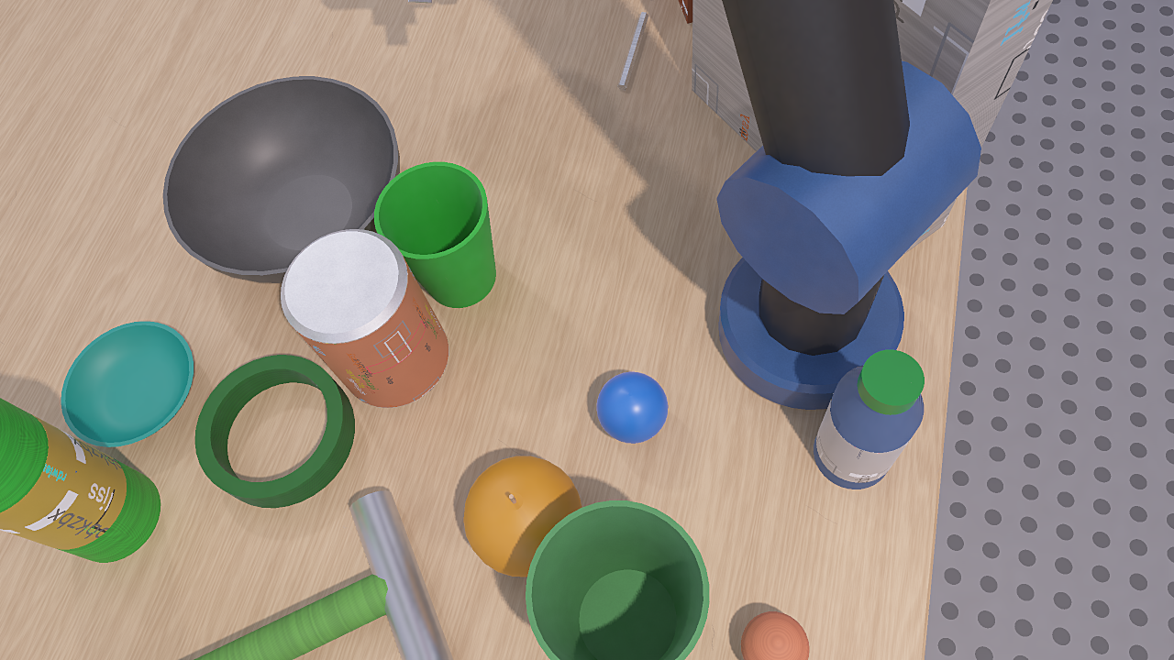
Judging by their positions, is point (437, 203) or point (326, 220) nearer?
point (437, 203)

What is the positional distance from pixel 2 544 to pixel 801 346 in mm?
521

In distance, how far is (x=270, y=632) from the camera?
0.516 m

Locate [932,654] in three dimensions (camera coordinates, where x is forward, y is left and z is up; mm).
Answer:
(1358, -519, -488)

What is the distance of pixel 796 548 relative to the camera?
533 millimetres

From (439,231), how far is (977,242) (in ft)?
4.304

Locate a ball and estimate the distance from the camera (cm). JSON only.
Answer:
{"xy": [774, 638], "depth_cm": 47.8}

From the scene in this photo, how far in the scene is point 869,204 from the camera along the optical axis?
0.398 m

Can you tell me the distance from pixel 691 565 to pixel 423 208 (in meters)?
0.294

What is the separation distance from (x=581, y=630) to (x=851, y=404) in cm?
20.1

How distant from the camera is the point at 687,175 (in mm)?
653

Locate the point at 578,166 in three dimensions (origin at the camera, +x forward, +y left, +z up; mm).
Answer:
(666, 6, 121)

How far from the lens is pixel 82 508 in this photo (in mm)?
509

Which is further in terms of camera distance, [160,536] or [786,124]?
[160,536]

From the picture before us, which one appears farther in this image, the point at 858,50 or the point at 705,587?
the point at 705,587

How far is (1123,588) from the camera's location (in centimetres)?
137.3

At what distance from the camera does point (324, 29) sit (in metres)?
0.750

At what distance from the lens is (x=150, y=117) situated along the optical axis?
726 millimetres
